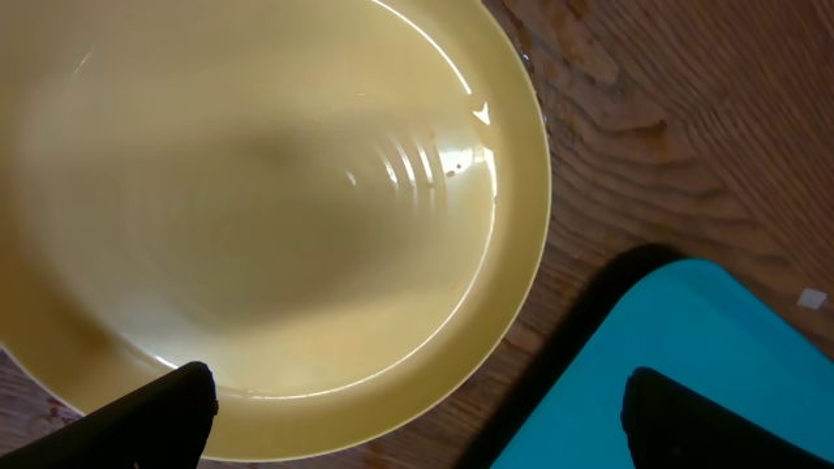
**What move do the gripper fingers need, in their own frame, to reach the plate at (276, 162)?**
53 millimetres to the left, then 27 millimetres up, then 85 millimetres forward

